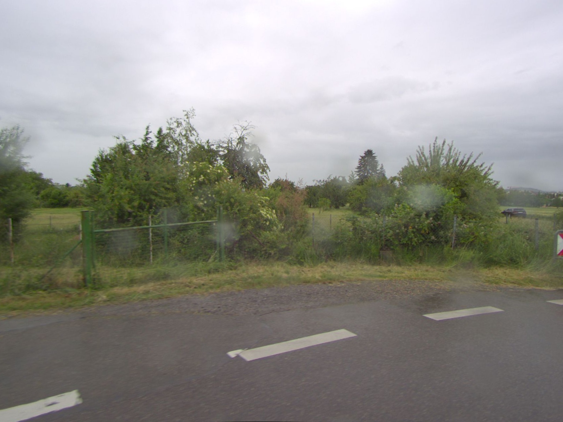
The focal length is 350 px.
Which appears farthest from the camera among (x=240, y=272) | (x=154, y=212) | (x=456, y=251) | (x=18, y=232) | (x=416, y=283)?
(x=18, y=232)

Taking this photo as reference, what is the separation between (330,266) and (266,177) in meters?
32.7

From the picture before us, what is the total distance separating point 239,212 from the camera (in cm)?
1003

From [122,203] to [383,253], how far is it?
25.2 ft

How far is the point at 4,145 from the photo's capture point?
13083 millimetres

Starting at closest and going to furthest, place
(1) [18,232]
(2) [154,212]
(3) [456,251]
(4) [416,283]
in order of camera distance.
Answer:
(4) [416,283]
(3) [456,251]
(2) [154,212]
(1) [18,232]

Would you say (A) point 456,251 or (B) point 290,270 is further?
(A) point 456,251

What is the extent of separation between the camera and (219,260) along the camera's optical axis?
8463mm

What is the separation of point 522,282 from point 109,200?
1099cm

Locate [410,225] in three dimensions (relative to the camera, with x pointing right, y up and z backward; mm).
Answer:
(3665, -416, -10144)

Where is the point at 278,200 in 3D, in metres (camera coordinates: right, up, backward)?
(-0.18, 0.58, -19.60)

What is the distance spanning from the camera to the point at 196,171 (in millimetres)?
15883

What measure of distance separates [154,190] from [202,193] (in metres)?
4.05

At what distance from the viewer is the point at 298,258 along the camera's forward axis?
383 inches

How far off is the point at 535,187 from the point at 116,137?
20.1m

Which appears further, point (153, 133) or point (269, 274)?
point (153, 133)

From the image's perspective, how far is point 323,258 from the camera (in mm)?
10014

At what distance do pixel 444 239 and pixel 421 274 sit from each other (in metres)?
2.35

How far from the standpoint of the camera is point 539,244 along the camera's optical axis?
34.6 feet

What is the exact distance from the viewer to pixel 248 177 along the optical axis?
40.5 metres

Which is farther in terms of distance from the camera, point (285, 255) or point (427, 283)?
point (285, 255)

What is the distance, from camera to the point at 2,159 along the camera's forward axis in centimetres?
1404

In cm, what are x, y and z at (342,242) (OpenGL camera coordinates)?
(176, -88, -1012)
